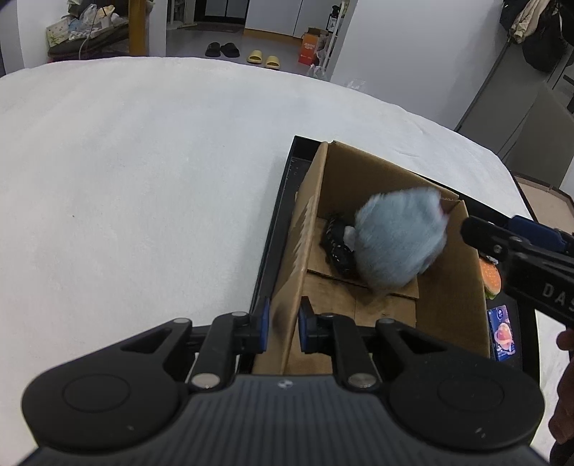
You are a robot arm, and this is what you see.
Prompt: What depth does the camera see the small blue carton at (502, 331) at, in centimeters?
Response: I'd say 21.4 centimeters.

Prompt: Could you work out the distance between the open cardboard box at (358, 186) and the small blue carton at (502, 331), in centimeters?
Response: Approximately 24.0 centimeters.

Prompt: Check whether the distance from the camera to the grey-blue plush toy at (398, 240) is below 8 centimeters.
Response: No.

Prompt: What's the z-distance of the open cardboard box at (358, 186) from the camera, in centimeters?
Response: It's 21.7 centimeters away.

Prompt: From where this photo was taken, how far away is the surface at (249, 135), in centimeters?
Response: Depth: 34.1 centimeters.

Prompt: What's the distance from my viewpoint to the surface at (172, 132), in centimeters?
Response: The surface at (172, 132) sits about 31.8 centimeters away.

